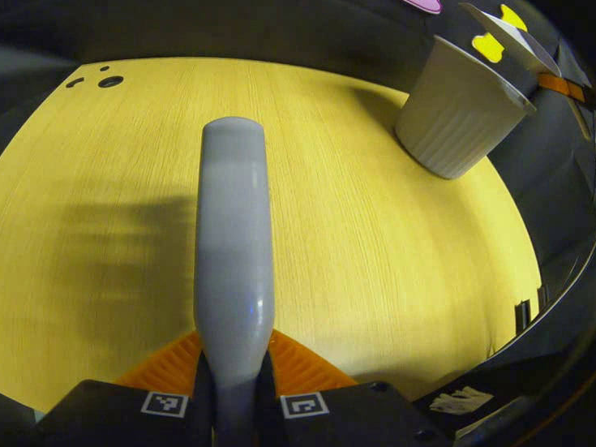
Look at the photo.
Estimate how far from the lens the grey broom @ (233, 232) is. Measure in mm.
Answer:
Maybe 87 mm.
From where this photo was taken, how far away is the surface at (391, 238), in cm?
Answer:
About 20.4 cm from the camera.
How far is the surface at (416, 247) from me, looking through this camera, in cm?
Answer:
Maybe 20.8 cm.
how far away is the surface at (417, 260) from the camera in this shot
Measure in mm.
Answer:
203 mm or so.
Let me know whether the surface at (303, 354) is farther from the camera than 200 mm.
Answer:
nope
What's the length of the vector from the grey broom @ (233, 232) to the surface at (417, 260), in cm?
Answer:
Somewhere around 17.3 cm.
